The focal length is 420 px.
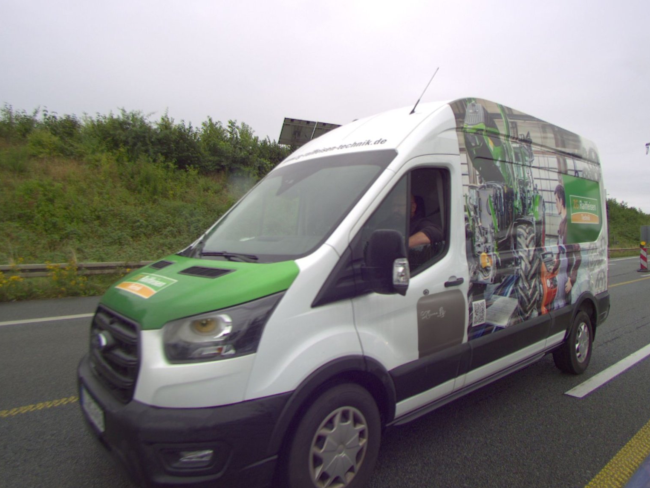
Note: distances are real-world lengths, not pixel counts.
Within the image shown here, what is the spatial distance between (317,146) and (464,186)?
4.91 feet

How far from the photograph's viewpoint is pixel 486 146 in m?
3.34

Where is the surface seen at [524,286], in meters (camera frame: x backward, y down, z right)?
(-3.62, 0.35, 1.71)

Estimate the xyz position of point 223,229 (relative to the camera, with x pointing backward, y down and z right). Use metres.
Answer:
(-3.84, -0.12, -0.91)

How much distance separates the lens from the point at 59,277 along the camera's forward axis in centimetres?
1017

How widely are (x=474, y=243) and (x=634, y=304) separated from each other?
872 cm

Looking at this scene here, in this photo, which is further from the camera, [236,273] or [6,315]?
[6,315]

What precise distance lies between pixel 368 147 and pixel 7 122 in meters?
20.8

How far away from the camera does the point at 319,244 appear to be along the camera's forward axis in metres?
2.57

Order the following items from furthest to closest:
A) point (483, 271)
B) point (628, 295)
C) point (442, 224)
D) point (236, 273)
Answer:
point (628, 295) → point (483, 271) → point (442, 224) → point (236, 273)

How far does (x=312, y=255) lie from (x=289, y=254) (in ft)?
0.56

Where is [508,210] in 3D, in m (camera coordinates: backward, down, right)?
(-3.55, -0.27, 1.55)

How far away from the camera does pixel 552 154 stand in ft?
14.0

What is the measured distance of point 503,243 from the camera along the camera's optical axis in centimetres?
347

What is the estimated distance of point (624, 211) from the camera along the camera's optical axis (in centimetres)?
6735

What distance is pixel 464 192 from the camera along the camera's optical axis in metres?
3.19

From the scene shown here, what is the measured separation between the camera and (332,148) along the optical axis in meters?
3.63

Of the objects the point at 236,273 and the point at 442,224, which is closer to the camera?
the point at 236,273

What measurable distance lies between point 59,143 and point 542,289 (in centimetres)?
2049

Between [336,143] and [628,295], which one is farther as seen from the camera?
[628,295]

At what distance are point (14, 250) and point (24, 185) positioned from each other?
3.75 metres

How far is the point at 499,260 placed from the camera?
3413 mm

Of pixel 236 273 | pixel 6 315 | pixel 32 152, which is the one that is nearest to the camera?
pixel 236 273
